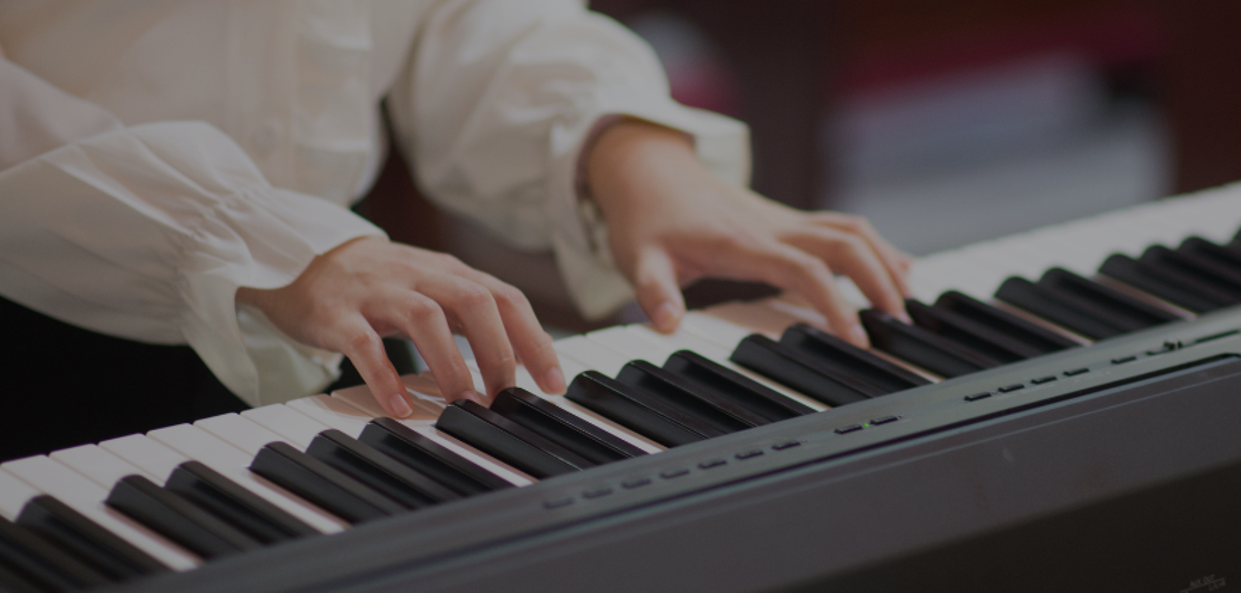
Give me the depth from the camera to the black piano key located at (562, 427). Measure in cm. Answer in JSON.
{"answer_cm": 86}
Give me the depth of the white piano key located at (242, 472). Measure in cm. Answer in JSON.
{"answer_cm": 81}
